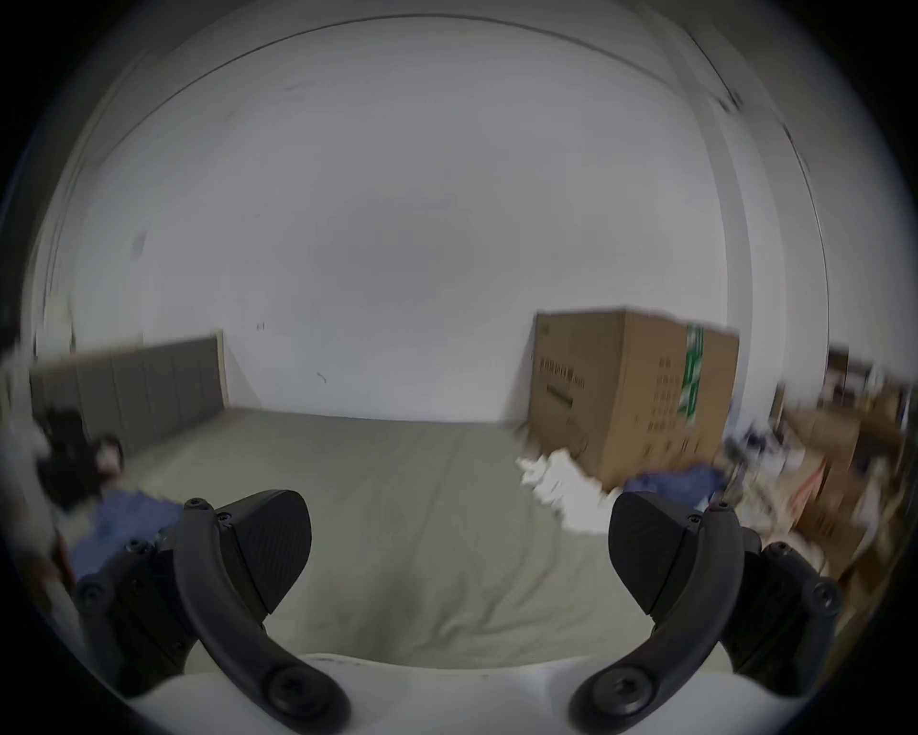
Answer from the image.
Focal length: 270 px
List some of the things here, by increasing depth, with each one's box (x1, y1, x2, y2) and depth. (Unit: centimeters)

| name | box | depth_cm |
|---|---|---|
| white cloth | [516, 449, 622, 535] | 52.1 |
| large cardboard box | [529, 310, 739, 490] | 55.1 |

